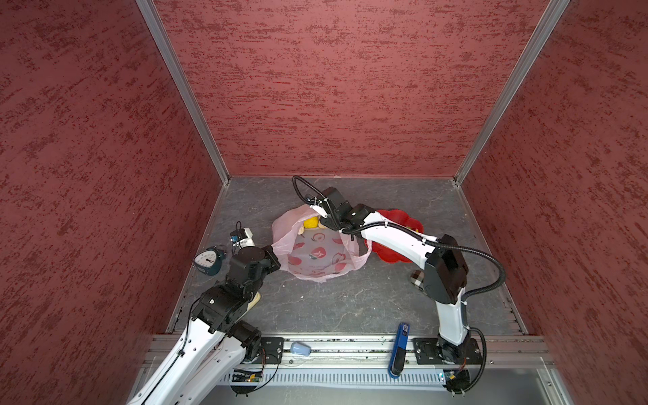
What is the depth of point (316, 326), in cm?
80.6
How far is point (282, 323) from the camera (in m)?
0.809
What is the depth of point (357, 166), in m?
1.221
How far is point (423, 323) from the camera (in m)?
0.816
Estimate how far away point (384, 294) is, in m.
0.875
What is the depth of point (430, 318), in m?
0.825
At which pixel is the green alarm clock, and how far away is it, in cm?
(206, 260), 89.7 cm
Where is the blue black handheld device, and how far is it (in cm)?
(404, 328), 76.7 cm
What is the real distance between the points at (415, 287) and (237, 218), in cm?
78.3
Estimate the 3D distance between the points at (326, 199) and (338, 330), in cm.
44.8
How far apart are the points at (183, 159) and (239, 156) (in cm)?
27.6
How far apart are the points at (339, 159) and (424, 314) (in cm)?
73.6
